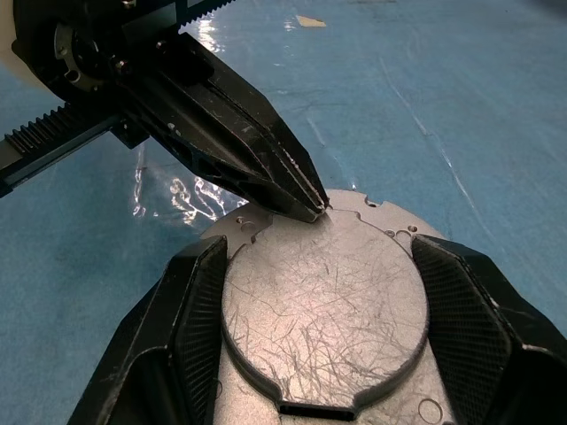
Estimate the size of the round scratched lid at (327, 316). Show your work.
Actual size ≈ 4.9 cm
Endpoints: (254, 243), (396, 385)
Size in pixels = √((396 - 254)² + (385 - 243)²) = 201 px
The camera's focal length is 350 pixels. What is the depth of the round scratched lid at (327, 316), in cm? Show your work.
Depth = focal length × actual size / size in pixels = 350 × 4.9 / 201 = 8.5 cm
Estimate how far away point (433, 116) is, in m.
0.233
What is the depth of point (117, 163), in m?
0.198
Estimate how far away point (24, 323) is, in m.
0.139
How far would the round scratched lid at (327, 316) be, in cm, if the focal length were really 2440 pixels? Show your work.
Depth = focal length × actual size / size in pixels = 2440 × 4.9 / 201 = 59.5 cm
